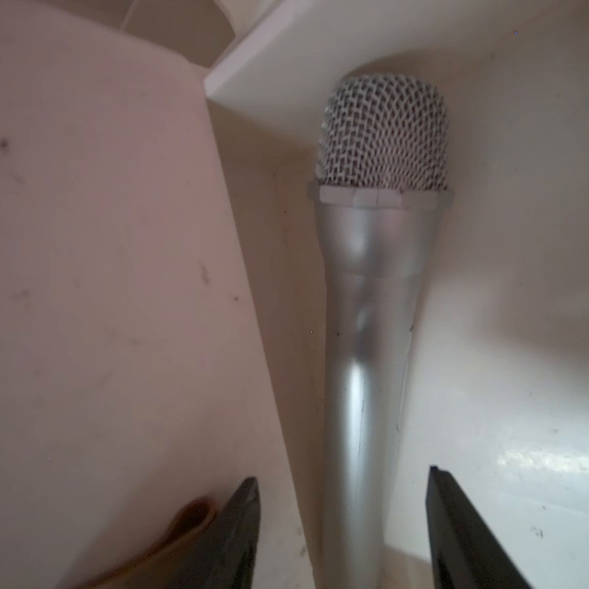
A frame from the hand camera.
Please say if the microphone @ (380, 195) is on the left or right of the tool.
right
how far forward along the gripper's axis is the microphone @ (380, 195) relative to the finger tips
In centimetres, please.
5.0 centimetres
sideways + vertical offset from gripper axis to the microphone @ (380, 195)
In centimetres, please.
right: 1.1 centimetres, then up: 6.7 centimetres
